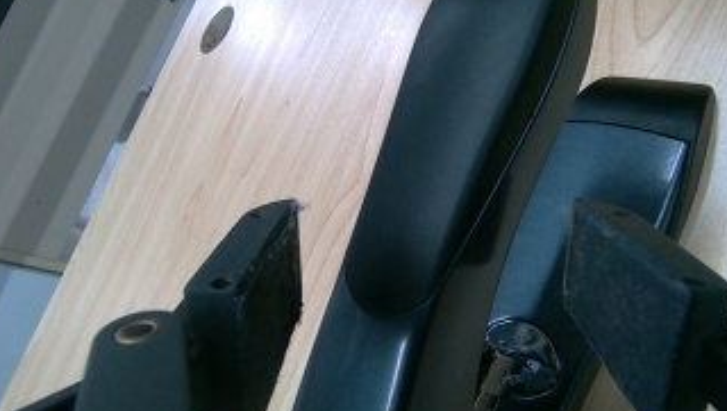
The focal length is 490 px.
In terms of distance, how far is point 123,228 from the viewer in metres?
0.439

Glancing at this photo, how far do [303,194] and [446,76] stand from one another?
0.196 m

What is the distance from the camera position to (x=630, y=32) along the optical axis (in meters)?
0.188

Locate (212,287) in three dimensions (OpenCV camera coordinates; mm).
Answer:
(-22, 12, 73)

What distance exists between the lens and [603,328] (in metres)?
0.087

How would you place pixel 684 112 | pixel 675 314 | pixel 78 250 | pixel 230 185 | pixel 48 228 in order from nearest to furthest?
1. pixel 675 314
2. pixel 684 112
3. pixel 230 185
4. pixel 78 250
5. pixel 48 228

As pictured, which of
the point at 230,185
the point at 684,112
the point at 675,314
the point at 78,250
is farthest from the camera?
the point at 78,250

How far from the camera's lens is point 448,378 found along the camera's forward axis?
0.103m

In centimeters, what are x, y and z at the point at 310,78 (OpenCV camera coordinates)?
(-3.5, -8.4, 32.7)

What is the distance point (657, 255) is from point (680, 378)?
0.059 feet

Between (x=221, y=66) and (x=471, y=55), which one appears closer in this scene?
(x=471, y=55)

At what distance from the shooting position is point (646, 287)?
7.3 centimetres

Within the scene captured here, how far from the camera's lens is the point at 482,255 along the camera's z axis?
10.1 centimetres

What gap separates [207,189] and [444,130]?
0.969ft

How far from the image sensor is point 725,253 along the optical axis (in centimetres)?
14.4

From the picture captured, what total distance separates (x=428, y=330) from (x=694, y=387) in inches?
1.80

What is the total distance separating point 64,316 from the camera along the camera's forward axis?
45.9 centimetres

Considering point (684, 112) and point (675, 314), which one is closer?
point (675, 314)

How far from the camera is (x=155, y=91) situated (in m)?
0.503

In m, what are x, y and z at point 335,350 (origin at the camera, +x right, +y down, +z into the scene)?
(-0.006, 0.032, 0.109)

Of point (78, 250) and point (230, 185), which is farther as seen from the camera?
point (78, 250)

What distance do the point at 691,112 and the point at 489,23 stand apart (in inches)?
3.81

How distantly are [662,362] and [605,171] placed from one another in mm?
106
